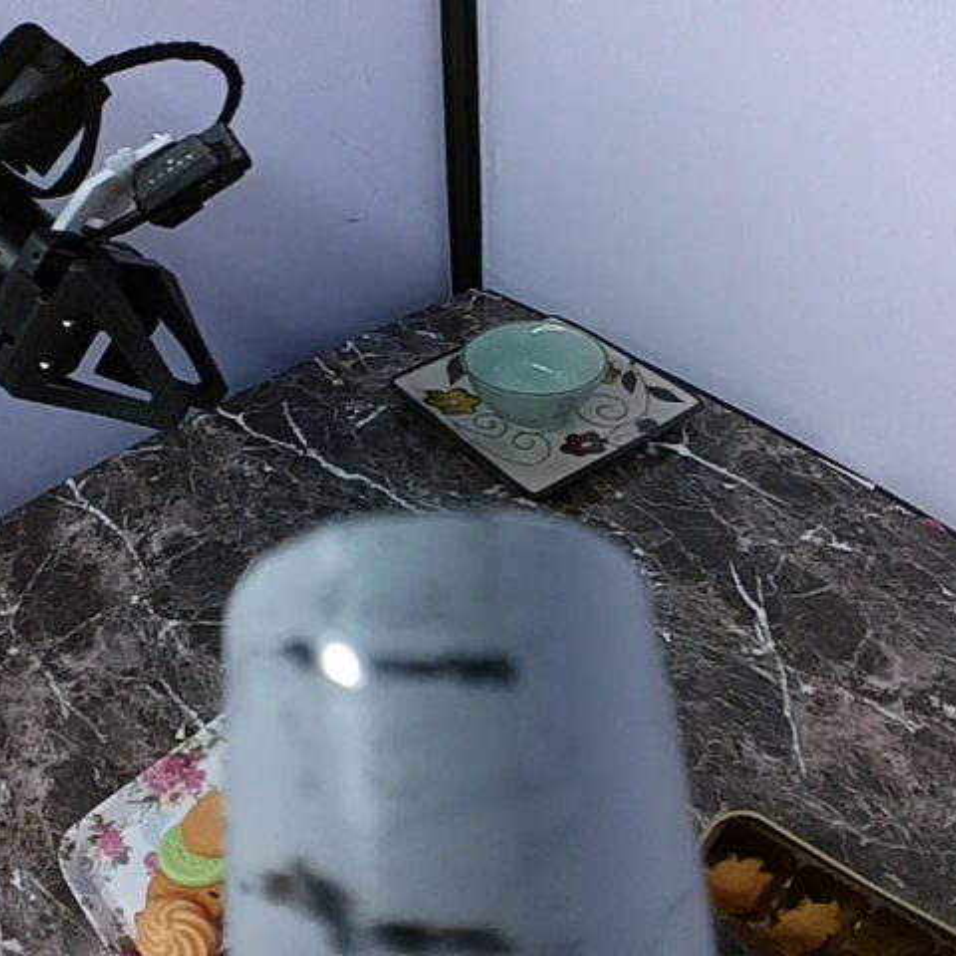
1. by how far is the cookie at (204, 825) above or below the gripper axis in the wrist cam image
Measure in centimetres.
20.5 centimeters down.
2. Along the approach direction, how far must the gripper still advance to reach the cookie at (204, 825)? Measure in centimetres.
13.3 centimeters.
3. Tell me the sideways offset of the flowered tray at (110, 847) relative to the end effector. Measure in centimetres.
4.8 centimeters to the left.
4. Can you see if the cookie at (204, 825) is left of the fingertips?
Yes.
